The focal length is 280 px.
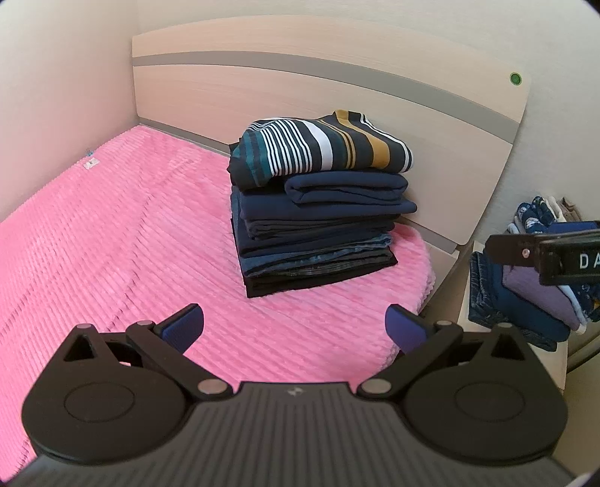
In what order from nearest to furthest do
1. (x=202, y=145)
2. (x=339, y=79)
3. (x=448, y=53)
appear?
1. (x=448, y=53)
2. (x=339, y=79)
3. (x=202, y=145)

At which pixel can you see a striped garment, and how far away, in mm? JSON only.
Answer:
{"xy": [323, 148], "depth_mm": 434}

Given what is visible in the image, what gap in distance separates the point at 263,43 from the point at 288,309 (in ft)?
2.296

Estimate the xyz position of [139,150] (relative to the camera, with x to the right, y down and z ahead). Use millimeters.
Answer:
(-700, -433, 1015)

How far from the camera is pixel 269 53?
2.052 feet

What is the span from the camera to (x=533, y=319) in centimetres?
41.7

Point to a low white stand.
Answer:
(555,360)

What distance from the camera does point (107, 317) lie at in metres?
0.525

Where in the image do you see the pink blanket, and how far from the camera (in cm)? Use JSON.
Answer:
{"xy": [113, 244], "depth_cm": 66.8}

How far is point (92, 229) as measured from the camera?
706mm

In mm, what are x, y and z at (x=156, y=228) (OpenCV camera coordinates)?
(-403, -62, 707)

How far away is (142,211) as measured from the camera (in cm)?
75.4

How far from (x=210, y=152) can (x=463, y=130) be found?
84.6 centimetres

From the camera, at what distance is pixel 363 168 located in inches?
18.52

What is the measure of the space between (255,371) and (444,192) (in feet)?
1.916

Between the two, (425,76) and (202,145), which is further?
(202,145)

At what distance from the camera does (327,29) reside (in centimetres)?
50.6

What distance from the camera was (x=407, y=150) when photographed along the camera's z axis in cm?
48.0

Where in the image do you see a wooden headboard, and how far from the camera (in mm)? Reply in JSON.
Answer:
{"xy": [338, 86], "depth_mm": 605}

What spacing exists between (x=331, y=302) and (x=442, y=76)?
1.777ft

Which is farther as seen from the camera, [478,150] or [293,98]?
[293,98]
